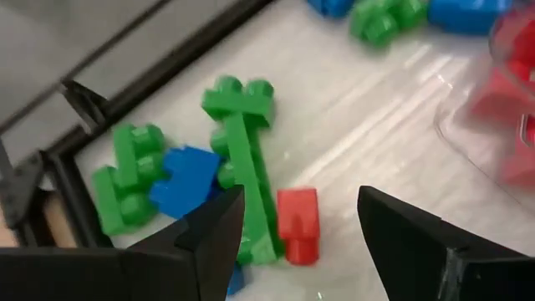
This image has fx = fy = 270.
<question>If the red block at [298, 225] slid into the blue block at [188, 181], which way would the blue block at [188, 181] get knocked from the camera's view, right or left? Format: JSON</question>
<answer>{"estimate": "left"}</answer>
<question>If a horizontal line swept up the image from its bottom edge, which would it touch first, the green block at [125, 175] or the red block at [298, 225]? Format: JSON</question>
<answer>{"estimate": "the red block"}</answer>
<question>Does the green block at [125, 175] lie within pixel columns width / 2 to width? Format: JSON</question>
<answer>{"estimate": "no"}</answer>
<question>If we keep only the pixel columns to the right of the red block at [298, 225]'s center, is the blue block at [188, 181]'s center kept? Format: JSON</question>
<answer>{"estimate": "no"}</answer>
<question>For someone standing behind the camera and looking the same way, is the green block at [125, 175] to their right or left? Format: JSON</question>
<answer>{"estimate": "left"}</answer>
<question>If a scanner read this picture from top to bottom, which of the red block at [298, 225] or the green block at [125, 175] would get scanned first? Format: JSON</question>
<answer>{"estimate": "the green block"}</answer>
